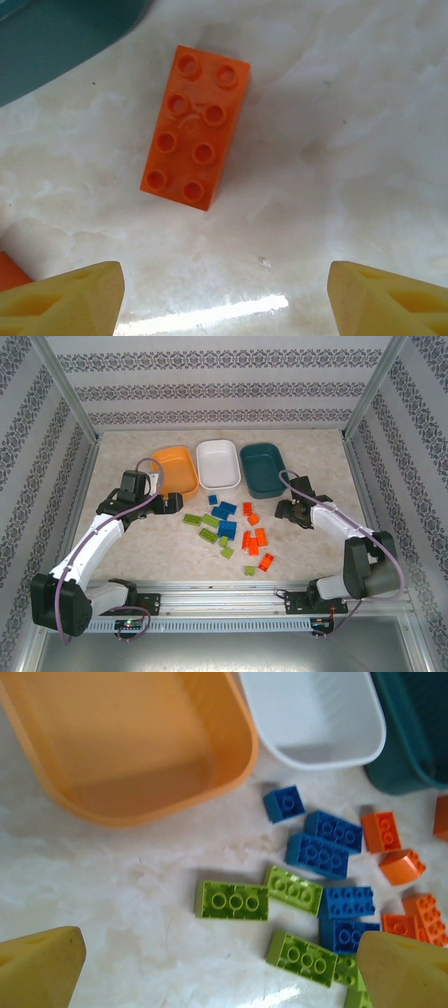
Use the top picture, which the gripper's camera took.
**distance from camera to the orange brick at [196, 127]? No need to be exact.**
110 mm

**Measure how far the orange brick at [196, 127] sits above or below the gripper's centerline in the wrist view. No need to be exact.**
up by 40 mm

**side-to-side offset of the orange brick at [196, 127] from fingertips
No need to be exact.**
left by 12 mm

